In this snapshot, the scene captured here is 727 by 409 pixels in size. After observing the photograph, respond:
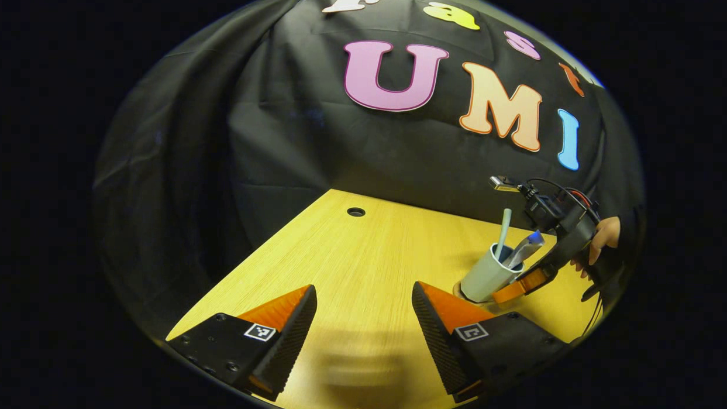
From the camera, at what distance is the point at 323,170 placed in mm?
633

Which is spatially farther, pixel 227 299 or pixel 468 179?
pixel 468 179

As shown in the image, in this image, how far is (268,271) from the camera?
29.0 cm

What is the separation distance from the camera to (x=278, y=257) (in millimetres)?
329

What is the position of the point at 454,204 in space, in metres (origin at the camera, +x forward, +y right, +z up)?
(0.618, 0.325, 0.001)

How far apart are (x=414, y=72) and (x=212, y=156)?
0.733 meters

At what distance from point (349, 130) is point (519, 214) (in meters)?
0.743

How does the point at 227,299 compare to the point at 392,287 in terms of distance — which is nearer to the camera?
the point at 227,299

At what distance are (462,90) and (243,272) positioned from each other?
764 millimetres

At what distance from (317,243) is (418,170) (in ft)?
1.329

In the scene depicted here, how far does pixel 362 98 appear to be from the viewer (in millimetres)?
487

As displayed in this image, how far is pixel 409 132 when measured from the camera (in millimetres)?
526

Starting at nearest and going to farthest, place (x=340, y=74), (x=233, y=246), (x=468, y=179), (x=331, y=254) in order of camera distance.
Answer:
1. (x=331, y=254)
2. (x=340, y=74)
3. (x=468, y=179)
4. (x=233, y=246)

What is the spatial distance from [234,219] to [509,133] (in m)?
1.115

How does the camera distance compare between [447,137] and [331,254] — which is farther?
[447,137]

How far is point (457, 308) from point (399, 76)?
0.619 meters

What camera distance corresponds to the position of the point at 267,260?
31.5 centimetres

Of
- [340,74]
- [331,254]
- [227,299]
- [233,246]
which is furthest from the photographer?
[233,246]

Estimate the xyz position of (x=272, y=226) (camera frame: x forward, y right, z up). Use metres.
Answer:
(0.726, -0.388, -0.103)

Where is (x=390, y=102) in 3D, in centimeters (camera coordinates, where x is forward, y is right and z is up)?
(48.2, 8.1, 34.7)

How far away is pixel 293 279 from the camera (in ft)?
0.936

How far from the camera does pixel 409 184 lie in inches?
24.25

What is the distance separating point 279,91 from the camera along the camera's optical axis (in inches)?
18.88
